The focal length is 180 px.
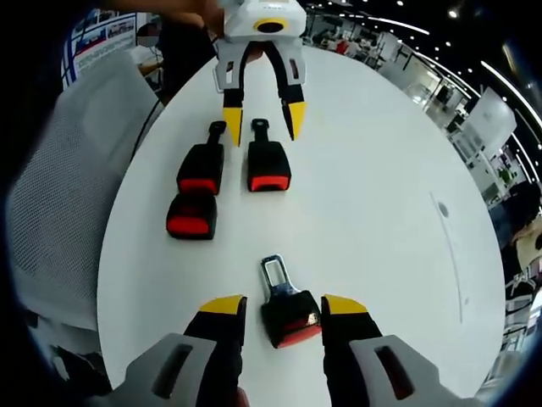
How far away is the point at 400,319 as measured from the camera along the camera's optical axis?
16.7 cm

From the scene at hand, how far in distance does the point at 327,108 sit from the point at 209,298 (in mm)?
435

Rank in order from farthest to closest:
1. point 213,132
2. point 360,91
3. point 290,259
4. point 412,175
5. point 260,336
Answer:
1. point 360,91
2. point 412,175
3. point 213,132
4. point 290,259
5. point 260,336

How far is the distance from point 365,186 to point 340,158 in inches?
2.52

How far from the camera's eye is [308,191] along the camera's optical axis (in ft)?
0.78

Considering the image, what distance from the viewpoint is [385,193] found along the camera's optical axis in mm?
263

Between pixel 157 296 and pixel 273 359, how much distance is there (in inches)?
5.41

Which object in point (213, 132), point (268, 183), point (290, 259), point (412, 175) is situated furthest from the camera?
point (412, 175)

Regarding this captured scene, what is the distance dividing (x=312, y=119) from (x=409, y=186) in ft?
0.79

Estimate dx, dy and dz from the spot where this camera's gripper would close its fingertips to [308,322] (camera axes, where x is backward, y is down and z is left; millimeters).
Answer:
(-9, 36, -24)

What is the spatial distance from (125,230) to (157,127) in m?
0.21

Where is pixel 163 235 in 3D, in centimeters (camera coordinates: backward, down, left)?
(-17.9, 2.8, 13.2)

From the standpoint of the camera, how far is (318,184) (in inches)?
9.69

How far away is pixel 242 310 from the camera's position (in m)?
0.09

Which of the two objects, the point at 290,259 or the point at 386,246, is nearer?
the point at 290,259

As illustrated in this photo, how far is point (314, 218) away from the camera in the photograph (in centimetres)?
21.9

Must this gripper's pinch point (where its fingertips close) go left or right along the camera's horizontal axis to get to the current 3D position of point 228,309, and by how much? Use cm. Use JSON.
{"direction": "left", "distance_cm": 3.0}

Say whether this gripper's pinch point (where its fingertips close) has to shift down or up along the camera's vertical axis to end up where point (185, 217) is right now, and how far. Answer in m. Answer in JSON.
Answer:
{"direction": "up", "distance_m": 0.055}

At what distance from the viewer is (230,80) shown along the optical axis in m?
0.16

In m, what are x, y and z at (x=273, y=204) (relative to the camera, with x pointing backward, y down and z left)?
(-0.220, -0.007, 0.003)

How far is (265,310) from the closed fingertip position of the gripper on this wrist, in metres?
0.04

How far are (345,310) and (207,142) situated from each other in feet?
0.89

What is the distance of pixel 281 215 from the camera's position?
0.21 m

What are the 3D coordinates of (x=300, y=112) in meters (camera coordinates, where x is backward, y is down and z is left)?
(-0.188, -0.116, -0.028)

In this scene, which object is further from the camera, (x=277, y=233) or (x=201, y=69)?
(x=201, y=69)

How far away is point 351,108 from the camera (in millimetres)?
401

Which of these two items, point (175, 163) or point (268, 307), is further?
point (175, 163)
